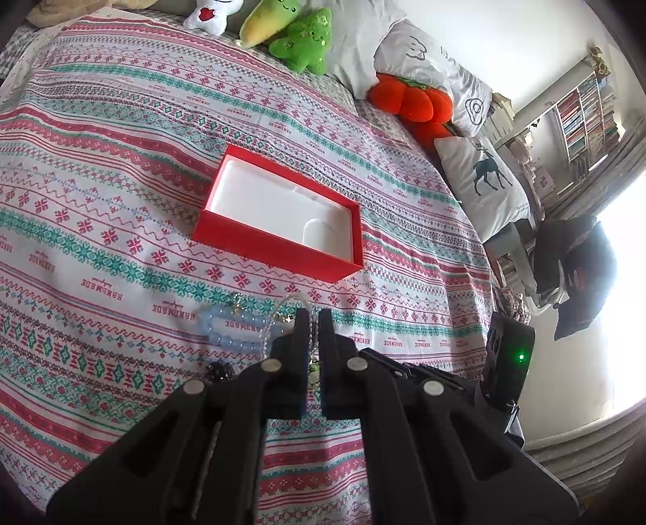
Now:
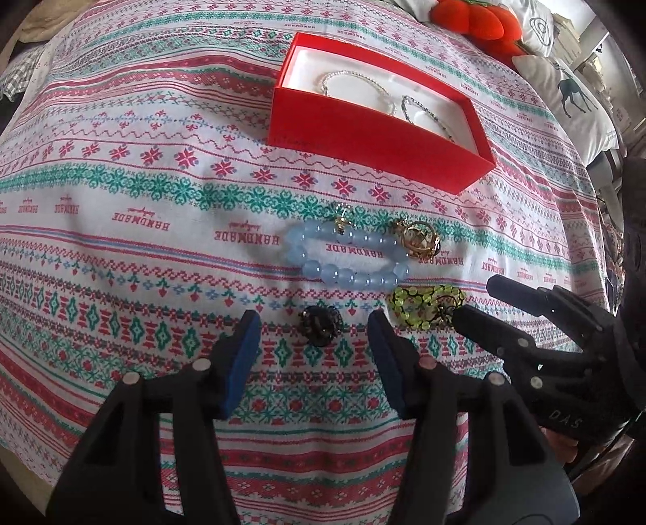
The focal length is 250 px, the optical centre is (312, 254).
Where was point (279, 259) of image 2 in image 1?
[194, 329]
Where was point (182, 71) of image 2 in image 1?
[137, 152]
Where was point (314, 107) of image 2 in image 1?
[227, 226]
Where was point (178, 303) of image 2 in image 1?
[130, 353]
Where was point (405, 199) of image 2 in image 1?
[287, 290]
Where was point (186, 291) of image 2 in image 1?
[135, 346]
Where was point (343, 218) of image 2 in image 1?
[238, 304]
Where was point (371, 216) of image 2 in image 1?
[259, 303]
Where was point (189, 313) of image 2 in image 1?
[137, 360]
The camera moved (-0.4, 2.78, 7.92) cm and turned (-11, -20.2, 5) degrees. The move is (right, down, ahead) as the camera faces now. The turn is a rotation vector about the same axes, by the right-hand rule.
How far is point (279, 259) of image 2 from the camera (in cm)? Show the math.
Same point in image 1: (194, 329)
Lens distortion: too large to triangulate
Depth ≈ 14.4 cm
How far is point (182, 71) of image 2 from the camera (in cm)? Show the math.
Same point in image 1: (137, 152)
Lens distortion: too large to triangulate
Depth ≈ 16.0 cm
